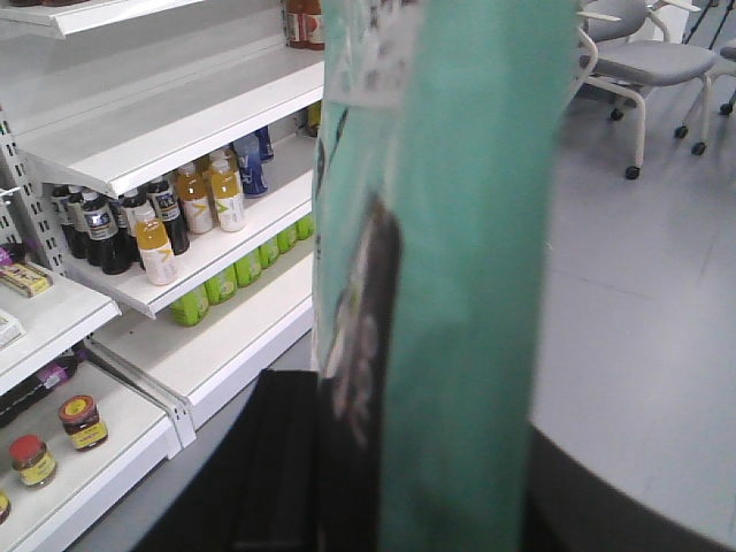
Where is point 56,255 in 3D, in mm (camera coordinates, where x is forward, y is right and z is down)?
(1349, -728, -8)

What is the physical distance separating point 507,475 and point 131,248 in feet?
4.381

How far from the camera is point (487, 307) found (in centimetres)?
6.4

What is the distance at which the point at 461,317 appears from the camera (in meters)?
0.064

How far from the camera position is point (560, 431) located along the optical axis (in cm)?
142.4

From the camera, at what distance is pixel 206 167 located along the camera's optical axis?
137.0cm

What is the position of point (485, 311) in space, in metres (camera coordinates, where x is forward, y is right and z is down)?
(0.064, 0.013, 0.006)

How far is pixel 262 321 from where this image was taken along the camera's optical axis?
60.45 inches

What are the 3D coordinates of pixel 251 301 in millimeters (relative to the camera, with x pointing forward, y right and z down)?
(1600, -324, 121)

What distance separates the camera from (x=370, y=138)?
0.082m

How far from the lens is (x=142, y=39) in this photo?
136.7 cm

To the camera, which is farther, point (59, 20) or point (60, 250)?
point (60, 250)

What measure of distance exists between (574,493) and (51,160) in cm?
124.1

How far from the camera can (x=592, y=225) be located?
7.205 feet

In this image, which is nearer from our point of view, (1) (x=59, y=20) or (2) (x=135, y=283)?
(1) (x=59, y=20)

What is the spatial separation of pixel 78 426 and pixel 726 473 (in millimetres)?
1429

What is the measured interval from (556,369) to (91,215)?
1.245 meters

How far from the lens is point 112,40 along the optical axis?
51.32 inches

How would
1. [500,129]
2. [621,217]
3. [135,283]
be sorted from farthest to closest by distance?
1. [621,217]
2. [135,283]
3. [500,129]

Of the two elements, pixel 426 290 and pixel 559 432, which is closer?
pixel 426 290

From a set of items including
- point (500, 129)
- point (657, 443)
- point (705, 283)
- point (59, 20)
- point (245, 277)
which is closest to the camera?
point (500, 129)

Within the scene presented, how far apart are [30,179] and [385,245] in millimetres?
1388

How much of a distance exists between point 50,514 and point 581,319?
1.467 metres
